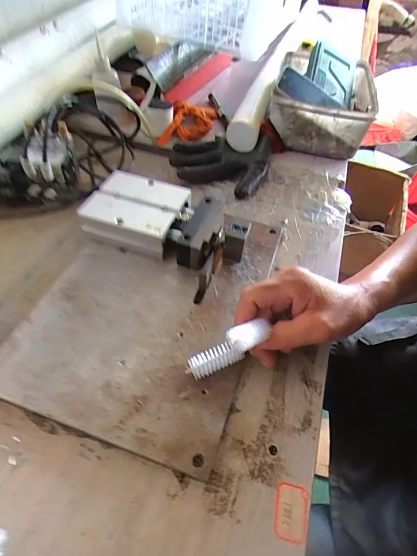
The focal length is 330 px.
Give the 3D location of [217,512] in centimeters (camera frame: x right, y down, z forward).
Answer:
(0.7, 18.0, 25.2)

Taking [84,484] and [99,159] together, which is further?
[99,159]

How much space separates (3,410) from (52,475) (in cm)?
7.5

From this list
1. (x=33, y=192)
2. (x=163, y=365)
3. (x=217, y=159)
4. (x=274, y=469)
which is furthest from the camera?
(x=217, y=159)

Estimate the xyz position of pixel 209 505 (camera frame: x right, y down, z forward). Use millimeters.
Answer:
(1, 176, 255)

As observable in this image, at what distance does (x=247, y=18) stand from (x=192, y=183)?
280 millimetres

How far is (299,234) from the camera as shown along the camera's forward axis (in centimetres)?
46.8

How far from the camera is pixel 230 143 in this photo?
54.5cm

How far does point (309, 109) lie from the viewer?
0.519 m

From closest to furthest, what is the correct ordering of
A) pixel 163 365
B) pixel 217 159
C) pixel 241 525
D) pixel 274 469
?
pixel 241 525, pixel 274 469, pixel 163 365, pixel 217 159

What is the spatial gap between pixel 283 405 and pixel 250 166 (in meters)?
0.356

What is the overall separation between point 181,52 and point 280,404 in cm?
62.0

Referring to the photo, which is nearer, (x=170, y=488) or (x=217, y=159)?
(x=170, y=488)

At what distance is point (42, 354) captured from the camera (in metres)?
0.313

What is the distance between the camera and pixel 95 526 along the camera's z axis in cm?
24.2

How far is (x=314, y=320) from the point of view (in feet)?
0.934

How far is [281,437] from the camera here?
28.9 centimetres

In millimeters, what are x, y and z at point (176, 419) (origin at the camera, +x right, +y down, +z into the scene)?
(-28, 122, 283)

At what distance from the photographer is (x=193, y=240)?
36.6 centimetres

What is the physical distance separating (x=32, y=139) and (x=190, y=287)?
0.310 m

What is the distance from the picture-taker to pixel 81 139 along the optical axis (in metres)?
0.592

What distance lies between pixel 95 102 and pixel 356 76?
0.503 m
